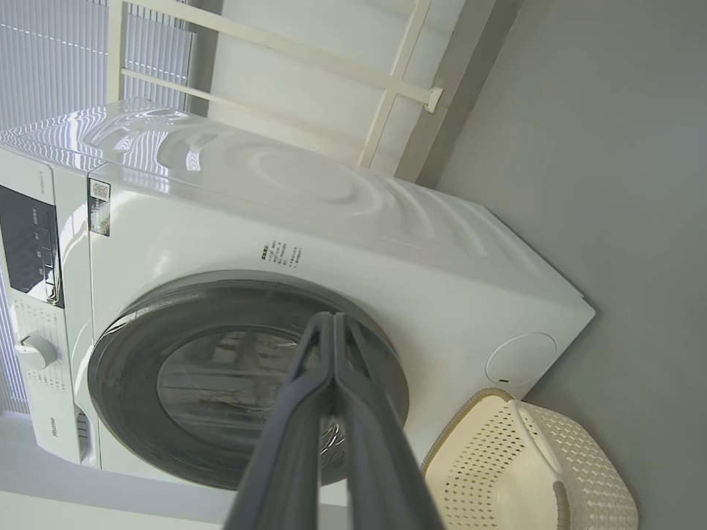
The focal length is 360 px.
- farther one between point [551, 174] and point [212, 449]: point [551, 174]
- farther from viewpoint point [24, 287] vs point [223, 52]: point [223, 52]
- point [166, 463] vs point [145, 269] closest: point [145, 269]
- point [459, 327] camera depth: 503 mm
